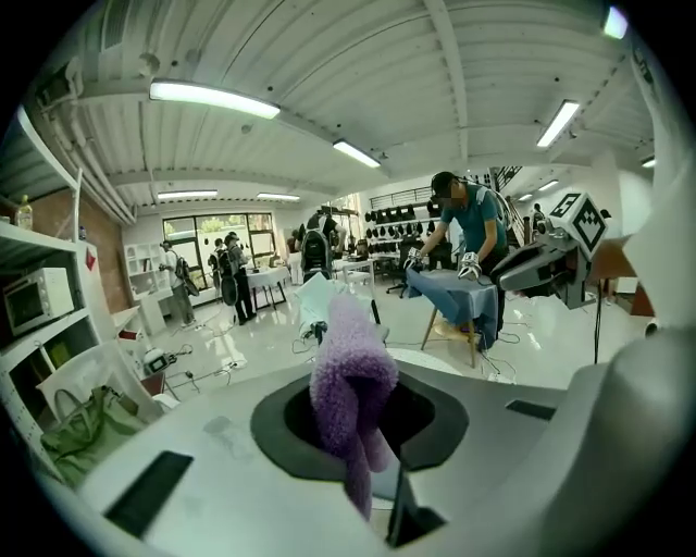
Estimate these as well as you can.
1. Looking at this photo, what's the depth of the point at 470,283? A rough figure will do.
1.0 metres.
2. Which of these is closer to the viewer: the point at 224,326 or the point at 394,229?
The point at 224,326.
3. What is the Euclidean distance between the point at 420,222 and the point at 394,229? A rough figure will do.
0.7 metres.
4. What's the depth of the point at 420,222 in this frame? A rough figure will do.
3.5 metres.
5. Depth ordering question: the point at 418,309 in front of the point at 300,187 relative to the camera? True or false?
True.
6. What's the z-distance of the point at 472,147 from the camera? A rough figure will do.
2.4 metres.
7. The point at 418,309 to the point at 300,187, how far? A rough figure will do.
4.2 metres.
